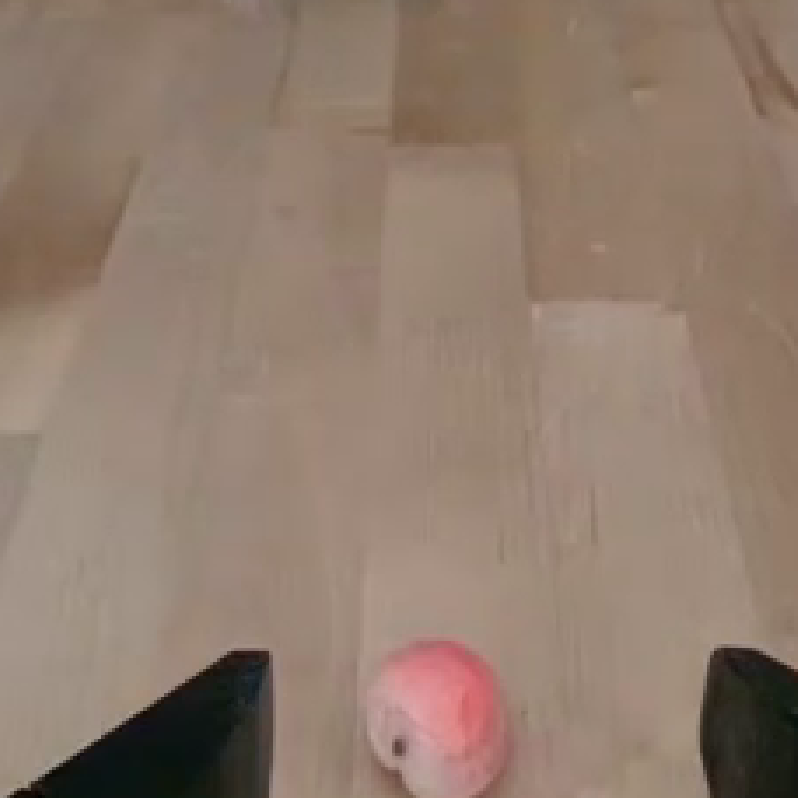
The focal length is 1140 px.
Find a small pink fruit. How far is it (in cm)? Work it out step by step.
Pixel: (432, 694)
Endpoints: (383, 663), (494, 774)
Size in the image = √((494 − 383)² + (774 − 663)²) = 157 px
Actual size ≈ 3.2 cm
Depth = focal length × actual size / size in the image = 1140 × 3.2 / 157 = 23.2 cm
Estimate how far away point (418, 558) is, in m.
0.284
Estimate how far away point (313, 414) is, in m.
0.323
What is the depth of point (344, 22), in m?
0.503
